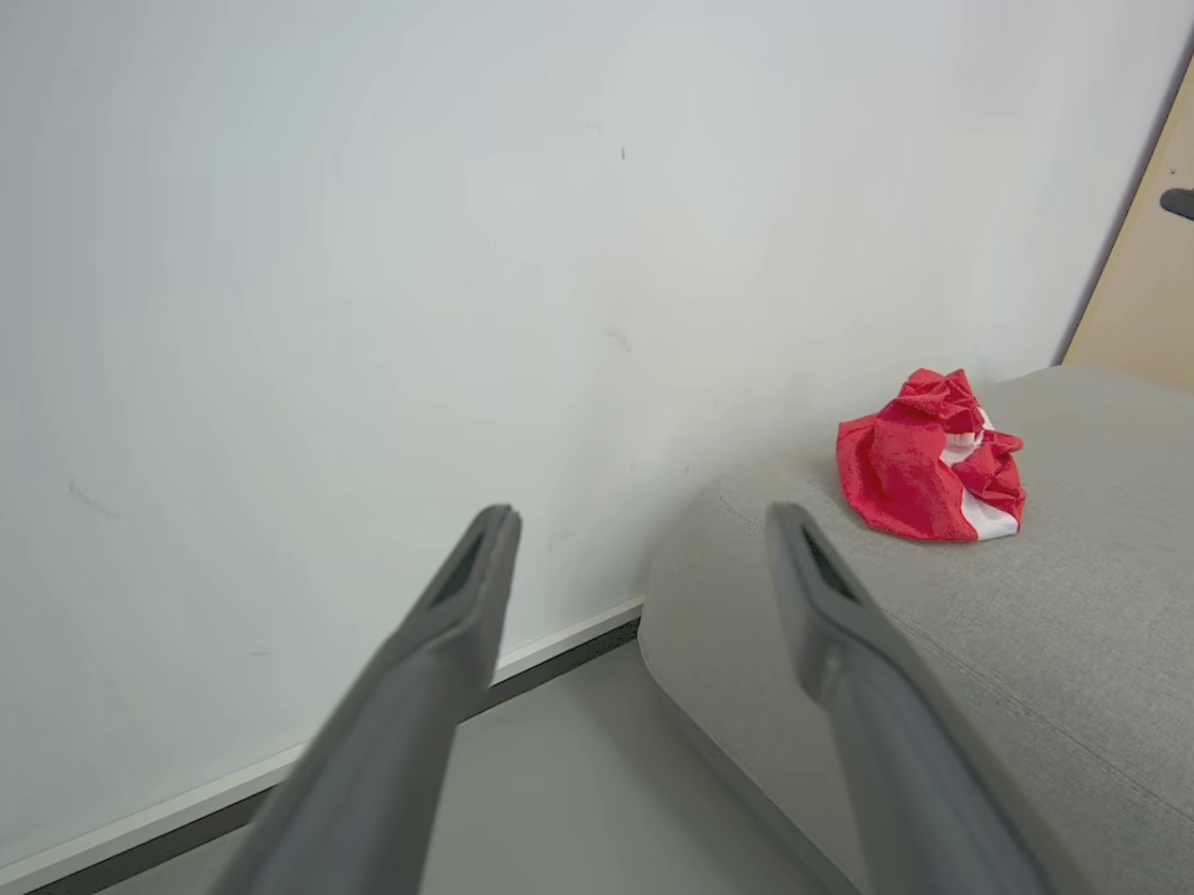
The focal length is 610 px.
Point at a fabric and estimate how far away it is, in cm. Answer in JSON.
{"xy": [927, 468], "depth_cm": 49.3}
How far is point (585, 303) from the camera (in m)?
0.559
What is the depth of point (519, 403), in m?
0.562
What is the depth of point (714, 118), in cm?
55.5
